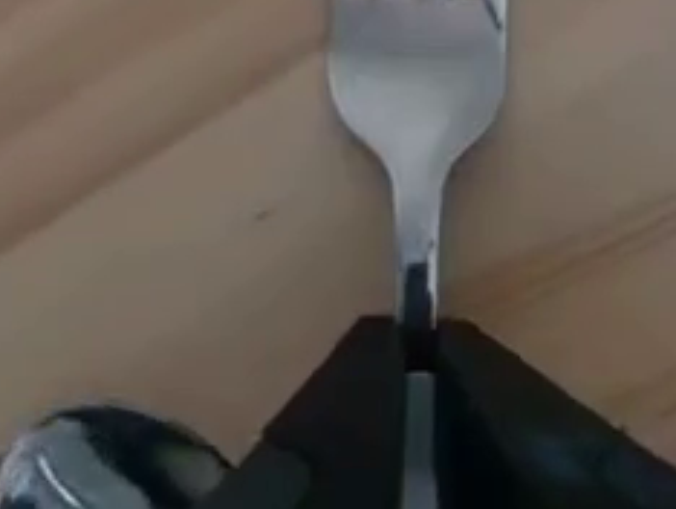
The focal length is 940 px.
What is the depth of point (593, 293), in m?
0.103
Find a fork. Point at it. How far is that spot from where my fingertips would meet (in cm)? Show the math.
Where the fingertips would meet: at (429, 375), depth ≈ 11.0 cm
Fork: at (423, 18), depth ≈ 10.5 cm
Forward = object depth - fingertip depth = 10.5 - 11.0 = -0.5 cm
Right of the fingertips ≈ -0.1 cm
Down from the fingertips ≈ -4.1 cm
Distance = √(forward² + right² + down²) = √((-0.5)² + (-0.1)² + (-4.1)²) = 4.1 cm
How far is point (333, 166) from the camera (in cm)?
10.6
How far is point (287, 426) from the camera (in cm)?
7.7
